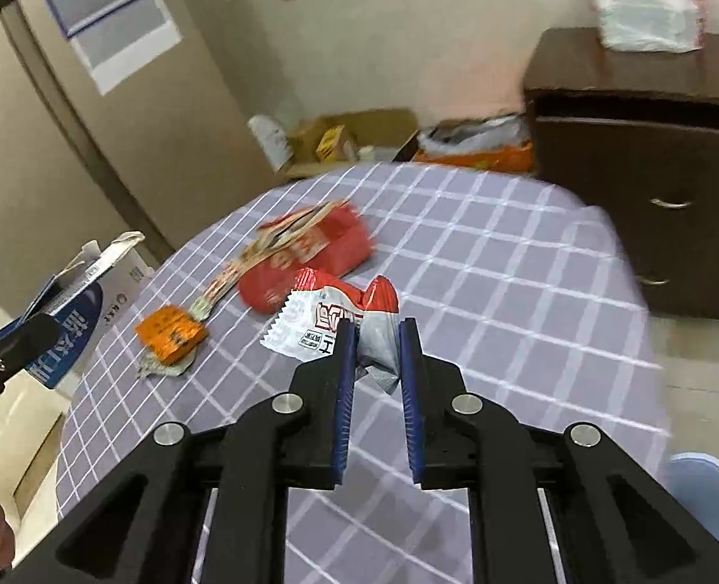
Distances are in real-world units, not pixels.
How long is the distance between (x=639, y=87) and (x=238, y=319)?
0.671 meters

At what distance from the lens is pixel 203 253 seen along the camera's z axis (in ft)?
1.496

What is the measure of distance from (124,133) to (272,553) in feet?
3.409

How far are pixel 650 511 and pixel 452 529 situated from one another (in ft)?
0.510

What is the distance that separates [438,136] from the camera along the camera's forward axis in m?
1.047

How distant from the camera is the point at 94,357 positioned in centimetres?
40.9

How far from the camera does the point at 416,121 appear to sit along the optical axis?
1239mm

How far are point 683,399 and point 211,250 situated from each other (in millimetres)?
1023

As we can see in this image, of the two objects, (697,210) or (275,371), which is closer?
(275,371)

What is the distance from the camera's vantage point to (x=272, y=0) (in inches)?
42.26

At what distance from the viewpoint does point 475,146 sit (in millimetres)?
953

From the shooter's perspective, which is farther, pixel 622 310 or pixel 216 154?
pixel 216 154

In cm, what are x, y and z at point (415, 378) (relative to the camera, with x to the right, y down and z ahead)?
(1.3, 2.2, 9.3)

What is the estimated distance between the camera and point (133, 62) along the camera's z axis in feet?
2.450

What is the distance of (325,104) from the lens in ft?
4.574

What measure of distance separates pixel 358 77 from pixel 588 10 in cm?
81.7

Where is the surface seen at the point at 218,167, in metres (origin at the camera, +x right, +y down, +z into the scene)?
(-0.426, -0.358, 1.055)

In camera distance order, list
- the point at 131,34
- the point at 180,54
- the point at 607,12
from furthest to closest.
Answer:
1. the point at 180,54
2. the point at 131,34
3. the point at 607,12

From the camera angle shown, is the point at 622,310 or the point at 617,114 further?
the point at 617,114

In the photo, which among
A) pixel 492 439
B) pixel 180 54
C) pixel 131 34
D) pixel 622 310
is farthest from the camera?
pixel 180 54

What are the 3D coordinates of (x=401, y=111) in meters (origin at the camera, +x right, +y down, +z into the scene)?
(0.143, -0.622, 1.233)

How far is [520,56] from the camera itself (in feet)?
2.789

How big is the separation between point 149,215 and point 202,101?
0.363m
